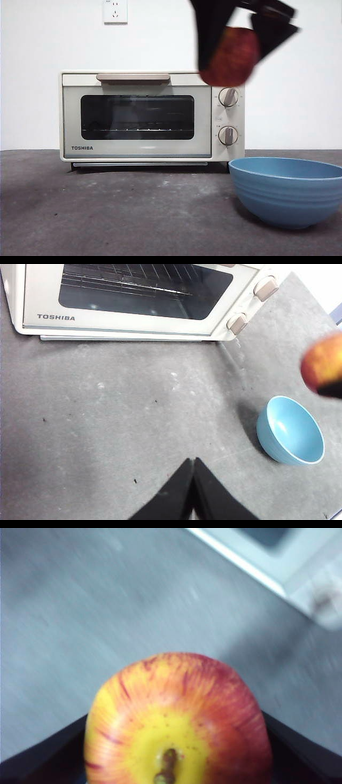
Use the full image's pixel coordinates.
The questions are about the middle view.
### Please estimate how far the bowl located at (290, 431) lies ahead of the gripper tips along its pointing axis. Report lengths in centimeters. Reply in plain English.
Moving straight along its axis, the tool tip reaches the level of the bowl located at (290, 431) after 33.4 centimeters.

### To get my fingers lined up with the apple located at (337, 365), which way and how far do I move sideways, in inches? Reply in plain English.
Measured sideways from the fingers, the position of the apple located at (337, 365) is 4.3 inches right.

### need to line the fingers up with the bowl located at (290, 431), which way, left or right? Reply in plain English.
The side of the gripper that the bowl located at (290, 431) is on is the right.

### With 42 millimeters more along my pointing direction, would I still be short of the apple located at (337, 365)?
Yep.

